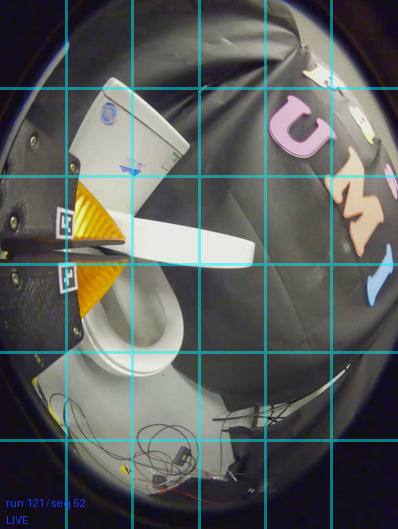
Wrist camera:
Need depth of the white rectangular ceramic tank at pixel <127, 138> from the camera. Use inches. around 11.9 inches
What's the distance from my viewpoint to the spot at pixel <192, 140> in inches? around 27.1 inches
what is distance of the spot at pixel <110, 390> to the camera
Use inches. around 18.2 inches
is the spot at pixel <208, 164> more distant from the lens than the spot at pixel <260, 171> yes
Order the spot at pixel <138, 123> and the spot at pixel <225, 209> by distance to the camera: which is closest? the spot at pixel <138, 123>
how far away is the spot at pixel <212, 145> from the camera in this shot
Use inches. around 27.2 inches
